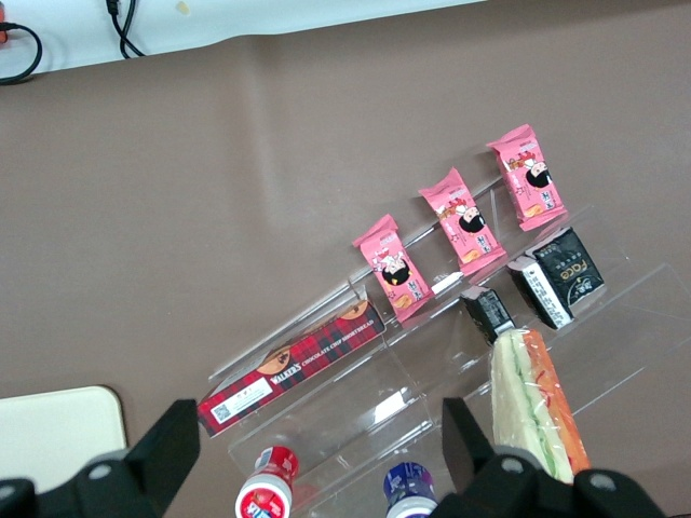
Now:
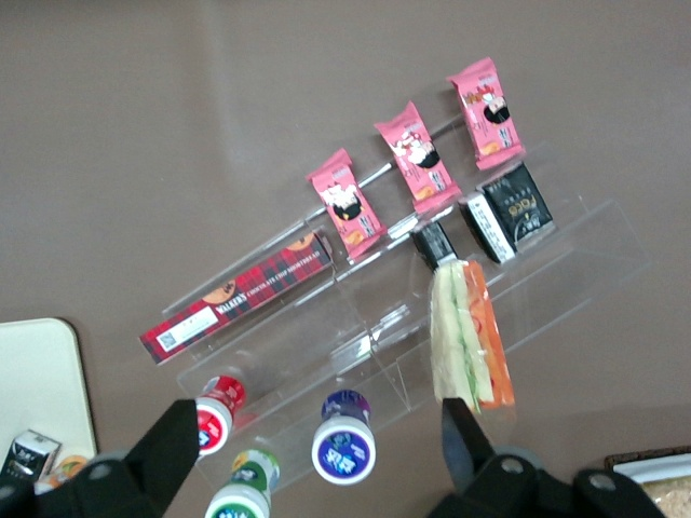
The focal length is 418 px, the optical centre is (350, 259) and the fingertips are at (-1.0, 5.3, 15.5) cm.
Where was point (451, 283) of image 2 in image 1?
[514, 354]
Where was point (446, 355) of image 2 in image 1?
[518, 431]
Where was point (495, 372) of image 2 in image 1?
[571, 449]
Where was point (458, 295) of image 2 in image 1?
[522, 366]
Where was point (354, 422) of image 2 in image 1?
[426, 503]
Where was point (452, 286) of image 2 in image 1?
[515, 357]
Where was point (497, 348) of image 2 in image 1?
[568, 421]
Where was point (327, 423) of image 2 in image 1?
[400, 505]
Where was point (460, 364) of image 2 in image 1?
[535, 442]
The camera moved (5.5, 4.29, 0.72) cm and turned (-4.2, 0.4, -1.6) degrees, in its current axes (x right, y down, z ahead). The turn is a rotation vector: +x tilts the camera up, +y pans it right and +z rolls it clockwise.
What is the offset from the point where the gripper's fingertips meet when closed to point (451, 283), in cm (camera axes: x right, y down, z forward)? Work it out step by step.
Same point in image 1: (514, 354)
Lens distortion: small
Corrected for the turn = (514, 354) rotated by (4.2, -0.4, 1.6) degrees = (506, 326)
Disparity in x = 506 − 451 = 55 px
Pixels from centre = 506 − 350 = 156 px
Depth = (focal length × move right − pixels from centre × move ahead) ÷ disparity = (418 × 5.5 − 156 × 0.72) ÷ 55 = (2299 − 112.32) ÷ 55 = 2186.68 ÷ 55 = 39.8 cm
Right of the camera = (x − centre x) × depth ÷ focal length = (451 − 350) × 39.8 ÷ 418 = 9.6 cm
Down from the camera = (y − centre y) × depth ÷ focal length = (283 − 259) × 39.8 ÷ 418 = 2.3 cm
From the fingertips = (right, down, depth) − fingertips = (9.6, 2.3, 39.8) − (-1.0, 5.3, 15.5) = (10.6, -3.0, 24.3) cm
Between the fingers? no
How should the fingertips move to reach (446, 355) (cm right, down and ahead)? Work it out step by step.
Same point in image 1: (518, 431)
Lens distortion: small
Corrected for the turn = (518, 431) rotated by (4.2, -0.4, 1.6) degrees = (506, 400)
Disparity in x = 506 − 446 = 60 px
Pixels from centre = 506 − 350 = 156 px
Depth = (focal length × move right − pixels from centre × move ahead) ÷ disparity = (418 × 5.5 − 156 × 0.72) ÷ 60 = (2299 − 112.32) ÷ 60 = 2186.68 ÷ 60 = 36.4 cm
Right of the camera = (x − centre x) × depth ÷ focal length = (446 − 350) × 36.4 ÷ 418 = 8.4 cm
Down from the camera = (y − centre y) × depth ÷ focal length = (355 − 259) × 36.4 ÷ 418 = 8.4 cm
From the fingertips = (right, down, depth) − fingertips = (8.4, 8.4, 36.4) − (-1.0, 5.3, 15.5) = (9.4, 3.1, 20.9) cm
Between the fingers? no
